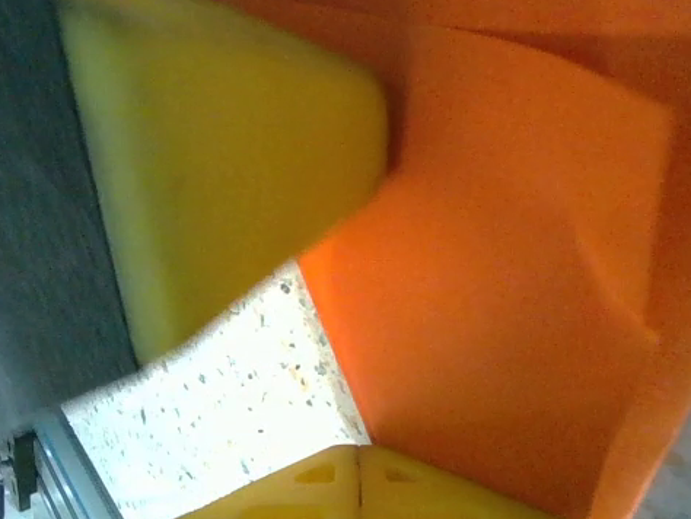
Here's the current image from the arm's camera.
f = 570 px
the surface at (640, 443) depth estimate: 6.0 centimeters.
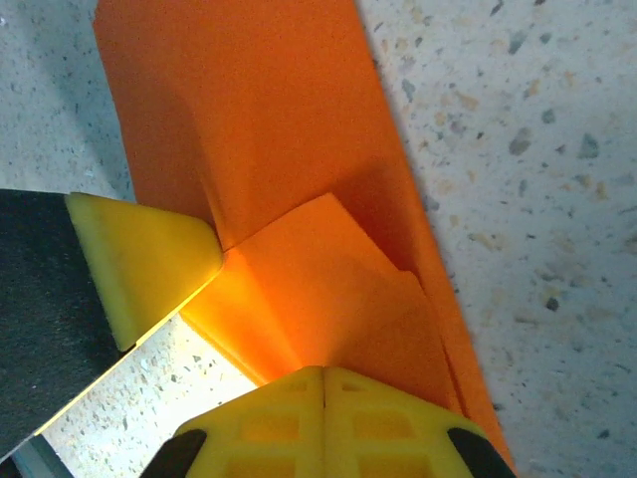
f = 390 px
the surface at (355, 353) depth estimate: 8.6 centimeters.
